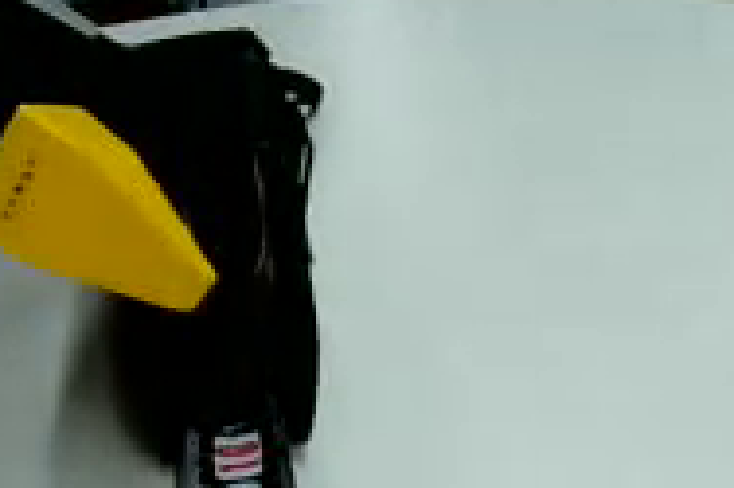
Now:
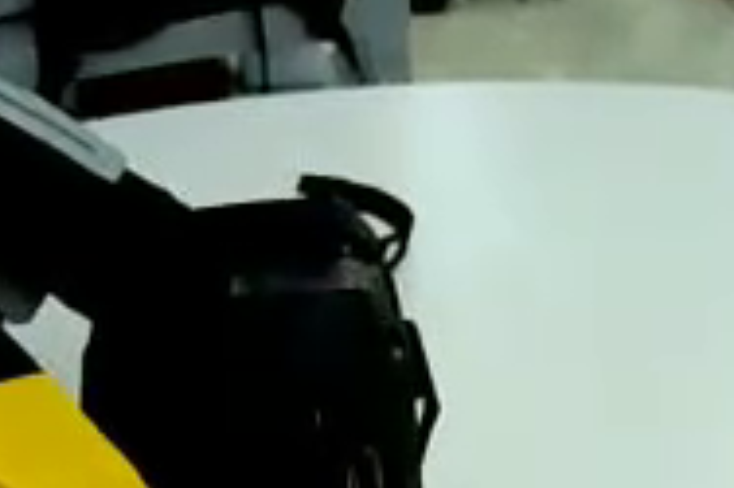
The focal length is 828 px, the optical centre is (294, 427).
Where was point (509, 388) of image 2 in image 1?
[396, 202]
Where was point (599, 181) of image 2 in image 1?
[486, 62]
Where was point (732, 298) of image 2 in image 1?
[588, 142]
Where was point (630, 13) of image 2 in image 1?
out of view
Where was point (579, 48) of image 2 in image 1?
out of view
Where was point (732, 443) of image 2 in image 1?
[574, 234]
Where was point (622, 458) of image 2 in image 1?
[483, 244]
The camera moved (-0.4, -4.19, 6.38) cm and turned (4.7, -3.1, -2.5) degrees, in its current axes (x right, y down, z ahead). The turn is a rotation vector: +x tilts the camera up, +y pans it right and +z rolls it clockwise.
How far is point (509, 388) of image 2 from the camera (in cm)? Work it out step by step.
Same point in image 1: (396, 202)
Lens distortion: too large to triangulate
Depth ≈ 21.2 cm
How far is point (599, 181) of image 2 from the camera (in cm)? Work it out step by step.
Same point in image 1: (486, 62)
Lens distortion: too large to triangulate
Depth ≈ 30.7 cm
